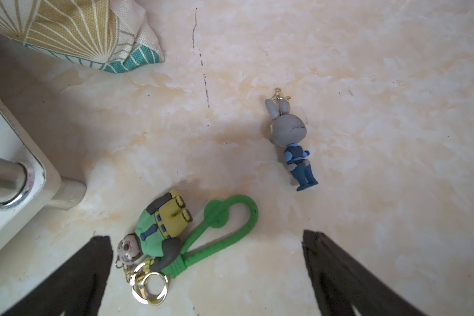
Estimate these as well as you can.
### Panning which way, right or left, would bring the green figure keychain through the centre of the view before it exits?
Left.

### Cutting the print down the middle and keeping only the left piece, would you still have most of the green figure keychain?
Yes.

